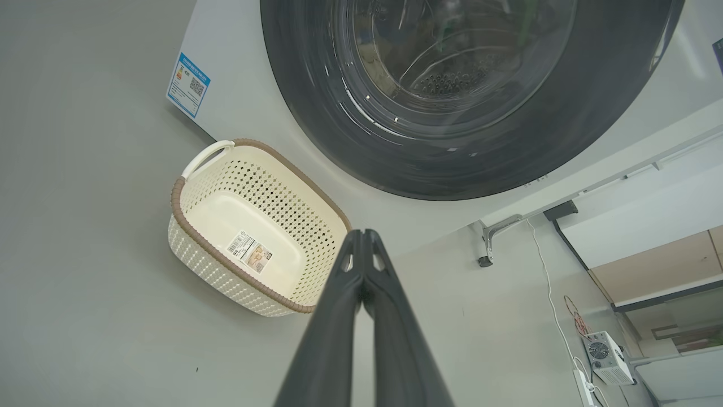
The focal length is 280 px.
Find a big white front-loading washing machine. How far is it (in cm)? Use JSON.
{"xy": [455, 109], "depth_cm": 42.3}
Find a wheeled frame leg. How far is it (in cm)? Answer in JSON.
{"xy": [486, 260], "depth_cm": 121.9}
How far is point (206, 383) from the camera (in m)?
0.388
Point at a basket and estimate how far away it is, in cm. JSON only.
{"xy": [260, 228], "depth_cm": 56.2}
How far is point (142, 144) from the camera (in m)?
0.489
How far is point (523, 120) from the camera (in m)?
0.374
